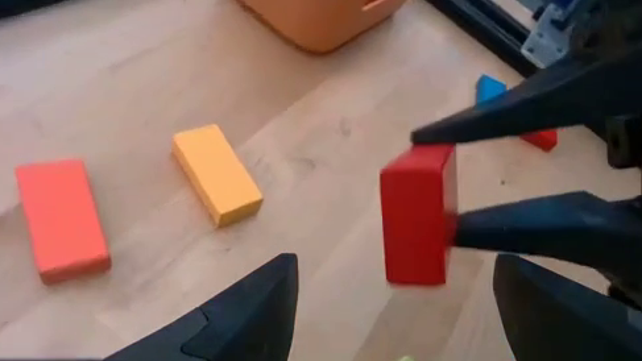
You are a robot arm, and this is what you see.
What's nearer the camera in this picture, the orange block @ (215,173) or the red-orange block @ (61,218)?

red-orange block

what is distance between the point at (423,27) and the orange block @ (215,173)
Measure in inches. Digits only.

12.7

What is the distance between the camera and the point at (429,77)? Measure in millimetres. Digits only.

423

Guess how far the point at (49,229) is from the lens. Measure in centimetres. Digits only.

21.0

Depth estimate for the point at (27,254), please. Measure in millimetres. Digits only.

214

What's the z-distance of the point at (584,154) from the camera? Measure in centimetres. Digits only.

44.8

